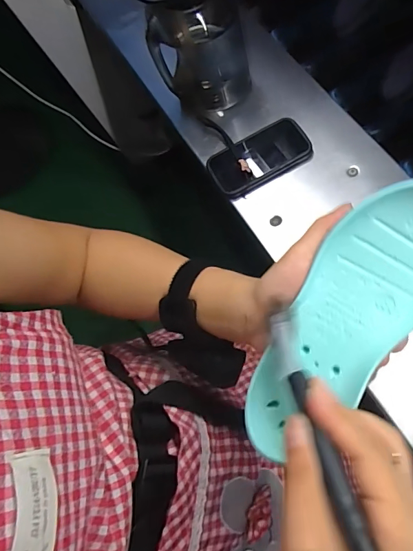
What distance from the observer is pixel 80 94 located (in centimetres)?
122.2

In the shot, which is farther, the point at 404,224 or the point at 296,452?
the point at 404,224

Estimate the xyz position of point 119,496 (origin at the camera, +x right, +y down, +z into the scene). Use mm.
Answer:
(-52, 152, 314)

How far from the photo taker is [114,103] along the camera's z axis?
3.960 ft

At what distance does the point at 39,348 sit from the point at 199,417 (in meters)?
0.17

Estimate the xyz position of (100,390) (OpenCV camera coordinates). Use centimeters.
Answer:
(-7.4, 8.8, 35.0)

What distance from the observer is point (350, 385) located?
0.25 metres

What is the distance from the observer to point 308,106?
0.60 meters

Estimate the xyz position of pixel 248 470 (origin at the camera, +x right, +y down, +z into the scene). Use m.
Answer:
(0.050, 0.180, 0.390)

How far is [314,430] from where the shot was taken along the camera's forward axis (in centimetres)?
20.3

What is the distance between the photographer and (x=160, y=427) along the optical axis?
373 mm

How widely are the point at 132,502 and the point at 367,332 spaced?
21.4cm

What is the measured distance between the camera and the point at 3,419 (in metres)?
0.23

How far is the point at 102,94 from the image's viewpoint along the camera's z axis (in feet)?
3.90

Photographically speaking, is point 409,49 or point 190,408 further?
point 409,49

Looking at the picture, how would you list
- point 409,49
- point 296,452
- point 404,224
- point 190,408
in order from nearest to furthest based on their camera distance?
1. point 296,452
2. point 404,224
3. point 190,408
4. point 409,49

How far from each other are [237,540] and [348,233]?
0.991 feet

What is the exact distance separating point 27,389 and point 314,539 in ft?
0.56

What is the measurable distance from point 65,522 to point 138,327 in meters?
0.30

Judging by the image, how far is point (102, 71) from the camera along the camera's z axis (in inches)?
43.22

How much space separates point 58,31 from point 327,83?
70.8cm

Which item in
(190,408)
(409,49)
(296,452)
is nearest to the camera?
(296,452)
